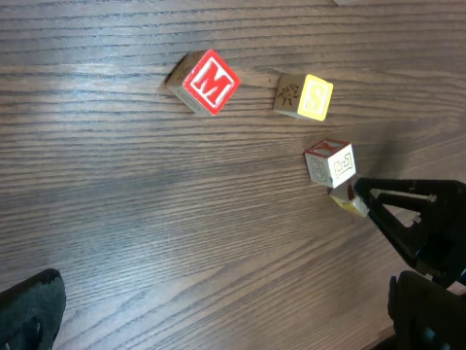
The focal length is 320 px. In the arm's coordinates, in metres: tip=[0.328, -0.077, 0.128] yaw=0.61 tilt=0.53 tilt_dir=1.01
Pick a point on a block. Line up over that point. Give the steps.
Block: at (303, 91)
Going straight down, the gripper lands at: (123, 178)
Error right in the image ~ 0.127 m
Error up in the image ~ 0.058 m
Image right, in the arm's axes = (cos(yaw), sin(yaw)) = (cos(0.61), sin(0.61)) = (0.820, 0.573)
Image up, in the arm's axes = (-sin(yaw), cos(yaw)) = (-0.573, 0.820)
Move = error right * image right + error up * image up = 0.127 * (0.820, 0.573) + 0.058 * (-0.573, 0.820) = (0.071, 0.120) m
New position = tip + move = (0.328, -0.077) + (0.071, 0.120) = (0.399, 0.043) m
Distance to move = sqrt(0.071**2 + 0.120**2) = 0.139 m
Lined up already (within 0.02 m)? 0.139 >= 0.02, so no
